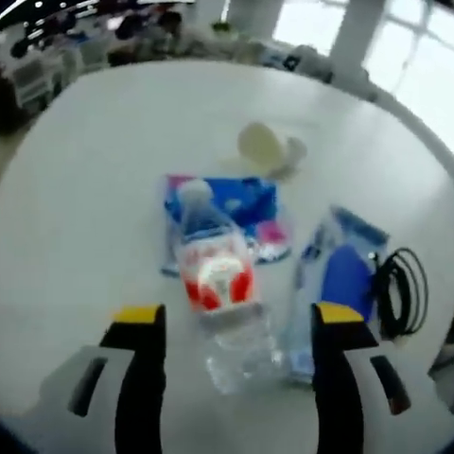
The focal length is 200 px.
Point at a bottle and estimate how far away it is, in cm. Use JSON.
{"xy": [243, 355], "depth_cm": 14.2}
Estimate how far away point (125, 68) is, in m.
0.529
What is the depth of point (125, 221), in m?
0.190
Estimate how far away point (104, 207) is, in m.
0.193
